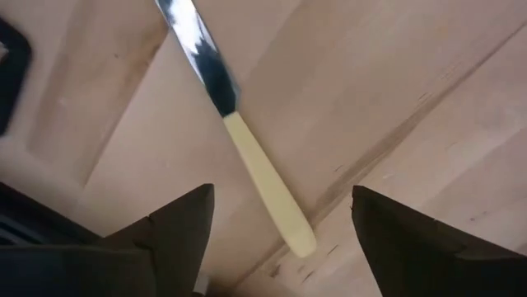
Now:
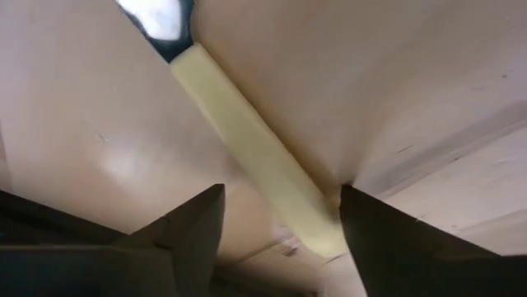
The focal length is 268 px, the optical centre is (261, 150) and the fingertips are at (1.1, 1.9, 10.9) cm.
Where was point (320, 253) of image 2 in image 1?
[299, 254]
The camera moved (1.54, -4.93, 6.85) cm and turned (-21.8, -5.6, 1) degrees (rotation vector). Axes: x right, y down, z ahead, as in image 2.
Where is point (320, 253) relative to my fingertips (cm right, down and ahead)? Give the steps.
In image 1: (299, 254)
Lens distortion: small
Corrected for the turn = (299, 254) rotated by (21.8, 5.6, -1) degrees = (324, 147)
Shift in y = 147 − 253 = -106 px
Pixels from centre = 147 − 150 = -3 px
Depth = (focal length × move down − pixels from centre × move ahead) ÷ shift = (268 × (-4.93) − (-3) × 6.85) ÷ (-106) = (-1321.24 − (-20.55)) ÷ (-106) = -1300.69 ÷ (-106) = 12.3 cm
Right of the camera = (x − centre x) × depth ÷ focal length = (320 − 261) × 12.3 ÷ 268 = 2.7 cm
Down from the camera = (y − centre y) × depth ÷ focal length = (253 − 150) × 12.3 ÷ 268 = 4.7 cm
Offset = (right, down, depth) − fingertips = (2.7, 4.7, 12.3) − (1.1, 1.9, 10.9) = (1.6, 2.8, 1.4) cm
Between the fingers? no
